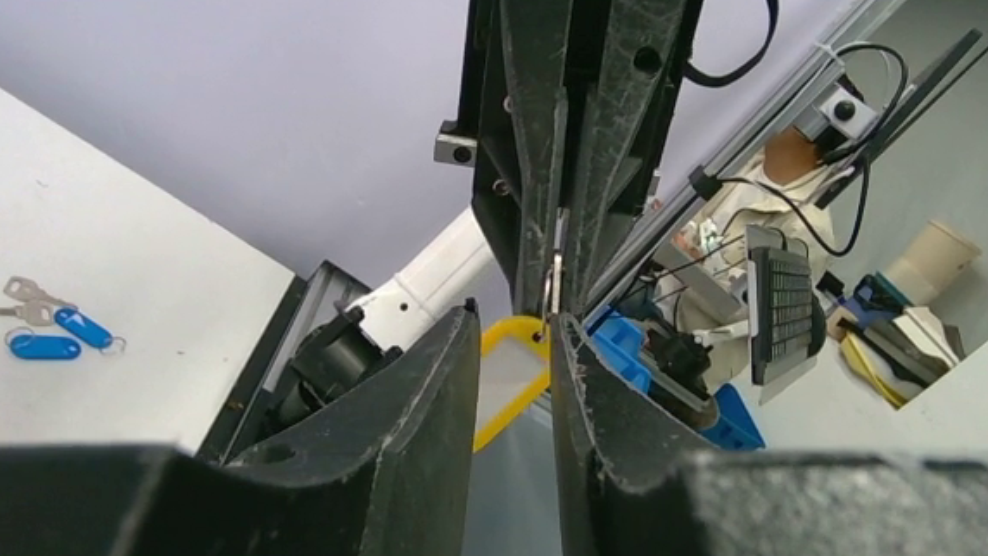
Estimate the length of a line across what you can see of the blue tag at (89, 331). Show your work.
Actual size ≈ 5.0 cm
Opposite edges: (56, 310), (110, 345)
Size in the image = √((110 - 56)² + (345 - 310)²) = 64 px
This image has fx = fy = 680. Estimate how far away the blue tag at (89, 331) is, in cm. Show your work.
Depth = focal length × actual size / size in the image = 680 × 5.0 / 64 = 53.1 cm
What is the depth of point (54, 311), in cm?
55.0
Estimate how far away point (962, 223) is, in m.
2.794
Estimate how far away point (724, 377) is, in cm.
160.0
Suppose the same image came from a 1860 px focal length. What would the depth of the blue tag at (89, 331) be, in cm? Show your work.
Depth = focal length × actual size / size in the image = 1860 × 5.0 / 64 = 145.3 cm
